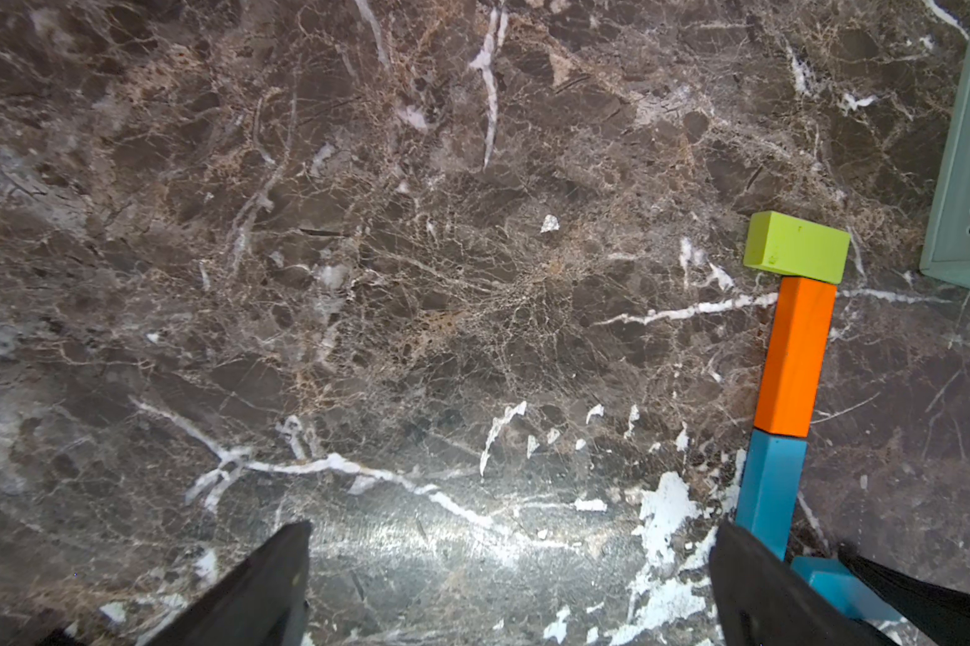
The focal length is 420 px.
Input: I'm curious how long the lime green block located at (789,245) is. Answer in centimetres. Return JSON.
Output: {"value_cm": 6.3}
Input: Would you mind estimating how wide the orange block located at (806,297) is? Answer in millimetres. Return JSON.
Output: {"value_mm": 33}
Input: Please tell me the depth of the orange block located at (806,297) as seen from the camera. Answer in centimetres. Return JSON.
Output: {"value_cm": 25.2}
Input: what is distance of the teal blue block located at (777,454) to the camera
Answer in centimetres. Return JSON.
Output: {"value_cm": 25.6}
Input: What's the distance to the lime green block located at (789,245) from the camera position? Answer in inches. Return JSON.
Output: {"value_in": 9.7}
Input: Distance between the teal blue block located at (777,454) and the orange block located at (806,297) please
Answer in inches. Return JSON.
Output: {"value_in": 3.6}
